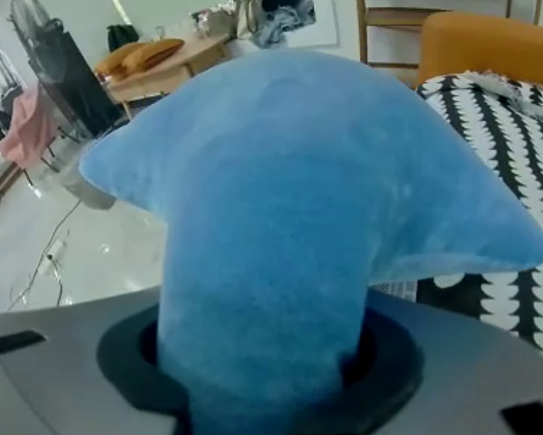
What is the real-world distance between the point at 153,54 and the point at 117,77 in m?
0.329

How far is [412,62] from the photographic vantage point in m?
0.829

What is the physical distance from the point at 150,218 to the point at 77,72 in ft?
5.751

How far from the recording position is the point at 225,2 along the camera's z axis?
0.944 meters

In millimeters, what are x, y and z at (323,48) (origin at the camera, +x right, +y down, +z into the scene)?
(297, -919, 946)

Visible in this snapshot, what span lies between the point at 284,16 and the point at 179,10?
2.957 ft

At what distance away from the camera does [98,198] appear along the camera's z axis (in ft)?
3.344

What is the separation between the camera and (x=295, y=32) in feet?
2.978

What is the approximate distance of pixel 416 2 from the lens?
56.8 centimetres

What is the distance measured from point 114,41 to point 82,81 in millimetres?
496

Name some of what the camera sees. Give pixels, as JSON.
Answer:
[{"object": "orange cushion", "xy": [514, 54]}]

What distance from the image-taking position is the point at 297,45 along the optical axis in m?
0.973

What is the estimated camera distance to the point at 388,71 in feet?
2.928

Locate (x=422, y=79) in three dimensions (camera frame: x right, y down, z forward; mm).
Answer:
(373, -314, 391)

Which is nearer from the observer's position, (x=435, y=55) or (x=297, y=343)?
(x=297, y=343)

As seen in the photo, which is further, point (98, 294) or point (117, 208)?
point (117, 208)

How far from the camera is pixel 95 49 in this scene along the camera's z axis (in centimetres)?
159.5

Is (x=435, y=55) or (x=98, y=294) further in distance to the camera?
(x=98, y=294)
